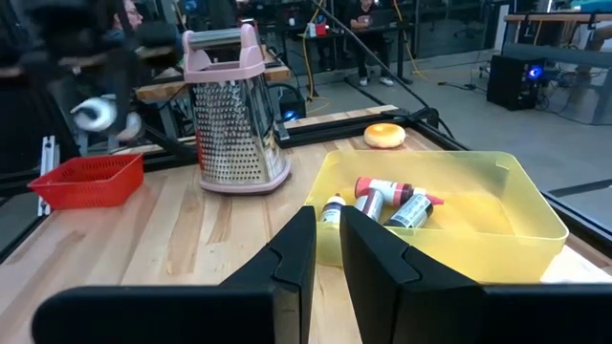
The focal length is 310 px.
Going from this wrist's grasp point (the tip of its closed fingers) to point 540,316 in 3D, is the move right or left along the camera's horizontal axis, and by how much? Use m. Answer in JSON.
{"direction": "right", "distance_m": 0.016}

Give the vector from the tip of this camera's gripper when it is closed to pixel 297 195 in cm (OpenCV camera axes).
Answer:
(-2.3, 1.8, 40.2)

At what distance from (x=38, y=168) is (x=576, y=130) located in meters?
3.325

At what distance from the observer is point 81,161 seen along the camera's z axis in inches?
23.45

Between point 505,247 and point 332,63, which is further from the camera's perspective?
point 332,63

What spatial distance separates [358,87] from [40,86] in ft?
13.067

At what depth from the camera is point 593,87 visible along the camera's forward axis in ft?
8.767

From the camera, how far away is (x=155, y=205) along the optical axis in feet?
1.734

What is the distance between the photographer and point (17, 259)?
0.435 meters

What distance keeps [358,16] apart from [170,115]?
8.813 ft

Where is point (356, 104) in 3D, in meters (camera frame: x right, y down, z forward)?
(0.547, -0.738, 3.385)

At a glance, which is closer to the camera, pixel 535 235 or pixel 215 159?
pixel 535 235

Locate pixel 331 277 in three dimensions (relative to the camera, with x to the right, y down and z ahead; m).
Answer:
(0.029, 0.117, 0.350)

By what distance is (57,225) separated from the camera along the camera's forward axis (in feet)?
1.646

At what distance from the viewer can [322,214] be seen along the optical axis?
1.274ft

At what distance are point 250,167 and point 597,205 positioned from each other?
2012mm

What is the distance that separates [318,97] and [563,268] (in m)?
3.616

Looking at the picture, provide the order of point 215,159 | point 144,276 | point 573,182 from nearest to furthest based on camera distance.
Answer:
point 144,276
point 215,159
point 573,182

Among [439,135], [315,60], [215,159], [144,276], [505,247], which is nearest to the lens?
[505,247]

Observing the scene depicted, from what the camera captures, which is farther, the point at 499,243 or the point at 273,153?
the point at 273,153

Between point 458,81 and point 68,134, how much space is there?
13.672ft

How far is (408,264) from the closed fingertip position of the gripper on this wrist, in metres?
0.044

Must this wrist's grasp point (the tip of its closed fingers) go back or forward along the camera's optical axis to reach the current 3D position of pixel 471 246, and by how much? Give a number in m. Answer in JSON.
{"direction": "forward", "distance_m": 0.188}

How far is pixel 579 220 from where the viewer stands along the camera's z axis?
368 millimetres

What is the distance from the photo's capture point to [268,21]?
3.421 metres

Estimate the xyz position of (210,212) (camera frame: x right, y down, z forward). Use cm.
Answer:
(-14.9, 6.3, 49.3)

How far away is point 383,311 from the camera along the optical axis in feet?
0.226
